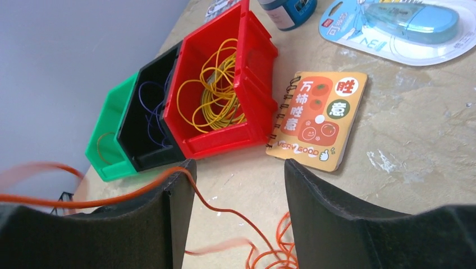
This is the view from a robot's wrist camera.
To slide the black bin @ 149,155 toward the centre of the photo, which side of it should you push on, right or left?
left
Is the strip of image to the left of the small orange notebook @ 316,117 wider than the strip to its right?
yes
